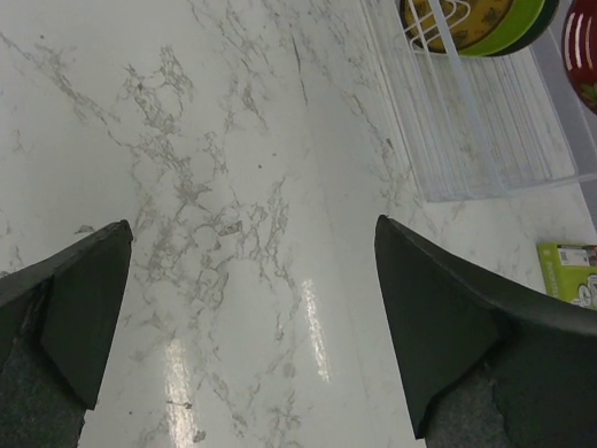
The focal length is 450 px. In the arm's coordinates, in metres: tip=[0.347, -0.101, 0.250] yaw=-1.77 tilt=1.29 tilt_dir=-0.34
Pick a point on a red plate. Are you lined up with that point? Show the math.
Red plate: pixel (589, 33)
Where the gripper would land if lowered vertically: (118, 301)
Offset right in the picture ≈ 0.290 m
Offset up in the picture ≈ 0.189 m
Picture right, in the arm's axes = (cos(yaw), sin(yaw)) = (cos(-1.77), sin(-1.77)) = (-0.198, -0.980)
Picture up, in the arm's axes = (-sin(yaw), cos(yaw)) = (0.980, -0.198)
Move = offset right × picture right + offset up × picture up = 0.290 × (-0.198, -0.980) + 0.189 × (0.980, -0.198) = (0.128, -0.322) m
New position = tip + move = (0.347, -0.101) + (0.128, -0.322) = (0.475, -0.423) m
Length of the move = √(0.128² + (-0.322)²) = 0.347 m
Lined up (within 0.02 m)? 0.347 ≥ 0.02, so no
